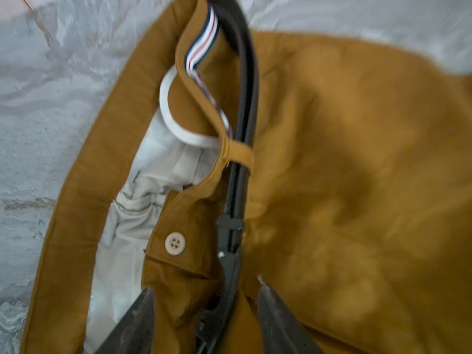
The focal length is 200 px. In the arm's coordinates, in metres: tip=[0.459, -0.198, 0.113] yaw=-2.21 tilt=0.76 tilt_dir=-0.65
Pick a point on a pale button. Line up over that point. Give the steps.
Pale button: at (174, 240)
Where the gripper would land: (206, 270)
Offset right in the picture ≈ -0.023 m
Offset up in the picture ≈ 0.024 m
Picture right, in the arm's axes = (cos(yaw), sin(yaw)) = (cos(-2.21), sin(-2.21)) = (-0.597, -0.803)
Picture up, in the arm's axes = (-sin(yaw), cos(yaw)) = (0.803, -0.597)
Move = offset right × picture right + offset up × picture up = -0.023 × (-0.597, -0.803) + 0.024 × (0.803, -0.597) = (0.033, 0.004) m
New position = tip + move = (0.459, -0.198) + (0.033, 0.004) = (0.492, -0.194) m
Length of the move = √(0.033² + 0.004²) = 0.033 m
Lined up before moving (within 0.02 m)? 0.033 ≥ 0.02, so no
